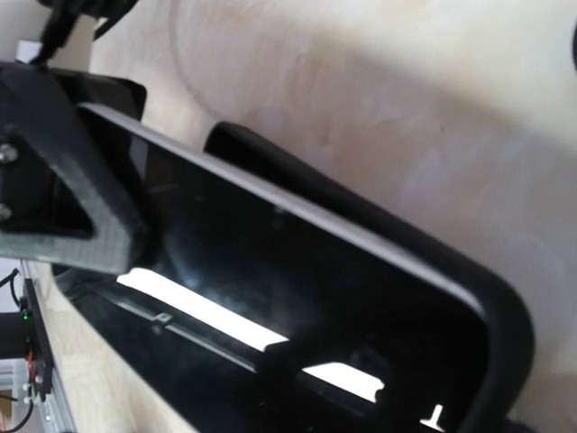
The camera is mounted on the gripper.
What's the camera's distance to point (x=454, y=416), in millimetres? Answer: Roughly 73 millimetres.
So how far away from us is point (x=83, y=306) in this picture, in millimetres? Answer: Looks like 144 millimetres.
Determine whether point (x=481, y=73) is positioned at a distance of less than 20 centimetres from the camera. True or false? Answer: true
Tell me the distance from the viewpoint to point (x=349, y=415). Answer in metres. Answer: Around 0.085 metres.
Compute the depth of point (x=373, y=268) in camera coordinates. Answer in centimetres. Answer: The depth is 8.2 centimetres.
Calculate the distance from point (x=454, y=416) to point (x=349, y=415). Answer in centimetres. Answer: I'd say 2.1 centimetres.
